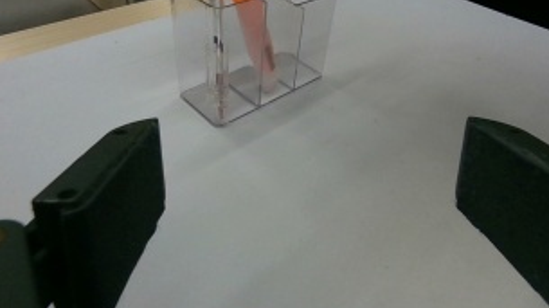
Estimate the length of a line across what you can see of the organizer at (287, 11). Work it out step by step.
Real span ≈ 13.1 cm
Edges: (177, 55), (329, 24)
Apparent span = √((329 - 177)² + (55 - 24)²) = 155 px
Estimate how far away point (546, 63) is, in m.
0.44
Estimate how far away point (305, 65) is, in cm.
34.8
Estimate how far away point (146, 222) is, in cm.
8.7
